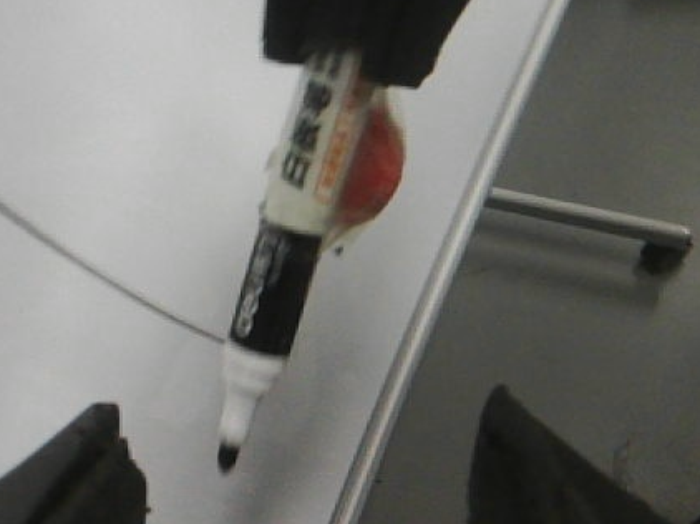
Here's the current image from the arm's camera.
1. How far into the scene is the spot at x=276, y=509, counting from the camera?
about 392 millimetres
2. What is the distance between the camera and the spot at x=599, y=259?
about 1330 millimetres
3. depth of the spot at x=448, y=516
about 1148 millimetres
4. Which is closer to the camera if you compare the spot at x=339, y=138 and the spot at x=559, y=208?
the spot at x=339, y=138
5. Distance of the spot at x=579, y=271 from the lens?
about 1324 millimetres
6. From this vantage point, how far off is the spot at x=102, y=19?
about 343 millimetres
